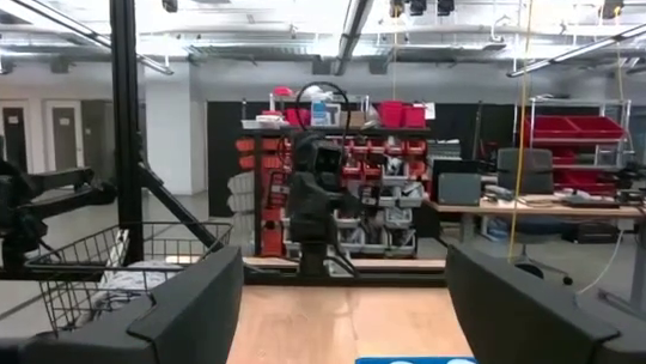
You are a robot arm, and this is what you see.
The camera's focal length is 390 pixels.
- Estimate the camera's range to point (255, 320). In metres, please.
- 0.605 metres
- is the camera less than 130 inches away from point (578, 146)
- No
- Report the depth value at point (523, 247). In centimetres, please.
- 343.4 centimetres
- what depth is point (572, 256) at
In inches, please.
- 138.5 inches
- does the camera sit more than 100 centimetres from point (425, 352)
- No
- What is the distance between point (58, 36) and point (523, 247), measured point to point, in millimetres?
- 5262 millimetres
